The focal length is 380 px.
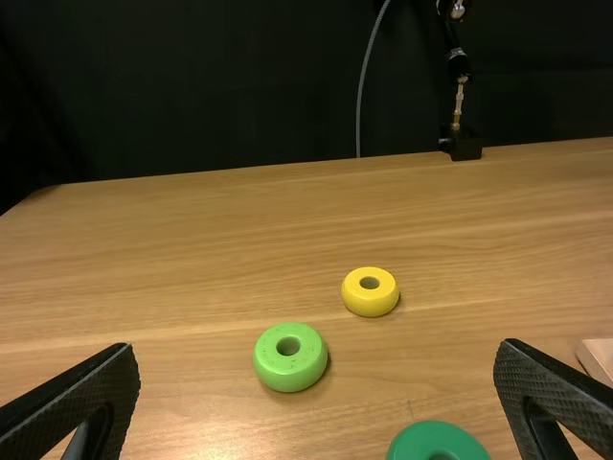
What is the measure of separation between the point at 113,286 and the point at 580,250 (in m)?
0.462

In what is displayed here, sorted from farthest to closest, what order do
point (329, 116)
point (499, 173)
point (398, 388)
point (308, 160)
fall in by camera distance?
1. point (308, 160)
2. point (329, 116)
3. point (499, 173)
4. point (398, 388)

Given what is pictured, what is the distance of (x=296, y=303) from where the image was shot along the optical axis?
329 mm

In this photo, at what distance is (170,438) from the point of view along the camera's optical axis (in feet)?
0.756

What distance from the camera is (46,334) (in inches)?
12.37

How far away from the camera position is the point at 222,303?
1.098 ft

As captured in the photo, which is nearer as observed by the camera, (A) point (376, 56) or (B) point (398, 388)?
(B) point (398, 388)

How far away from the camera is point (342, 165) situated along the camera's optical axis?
590 millimetres

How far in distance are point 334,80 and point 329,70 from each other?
0.062 feet

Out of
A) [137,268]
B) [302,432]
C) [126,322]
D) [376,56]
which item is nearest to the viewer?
[302,432]

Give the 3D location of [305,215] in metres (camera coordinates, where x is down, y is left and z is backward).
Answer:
(-0.016, 0.006, -0.462)

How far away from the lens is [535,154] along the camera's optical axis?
0.580m

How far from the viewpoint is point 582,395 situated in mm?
61

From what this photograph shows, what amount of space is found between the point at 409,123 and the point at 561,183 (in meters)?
0.280

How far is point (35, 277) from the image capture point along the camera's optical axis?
0.386 m

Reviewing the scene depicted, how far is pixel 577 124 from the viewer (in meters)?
0.713

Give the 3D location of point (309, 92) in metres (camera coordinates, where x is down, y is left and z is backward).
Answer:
(-0.237, 0.000, -0.654)

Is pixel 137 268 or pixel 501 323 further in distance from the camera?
pixel 137 268

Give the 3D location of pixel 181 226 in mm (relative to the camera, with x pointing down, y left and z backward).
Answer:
(-2, 157, -458)

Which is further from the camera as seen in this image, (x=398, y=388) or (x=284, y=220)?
(x=284, y=220)

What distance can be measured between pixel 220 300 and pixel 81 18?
1.730 feet

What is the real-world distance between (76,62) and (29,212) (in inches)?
10.29

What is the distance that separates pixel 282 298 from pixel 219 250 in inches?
4.27
